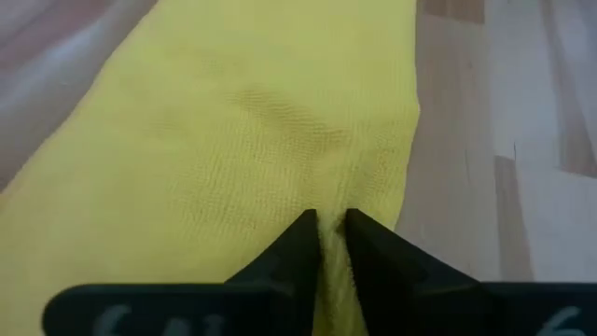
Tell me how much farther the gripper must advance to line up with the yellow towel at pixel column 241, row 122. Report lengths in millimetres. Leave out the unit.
25

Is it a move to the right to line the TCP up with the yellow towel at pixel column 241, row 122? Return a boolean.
False

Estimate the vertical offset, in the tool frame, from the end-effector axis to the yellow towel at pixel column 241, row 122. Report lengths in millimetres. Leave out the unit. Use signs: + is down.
-32

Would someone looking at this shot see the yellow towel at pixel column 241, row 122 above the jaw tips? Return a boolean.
True

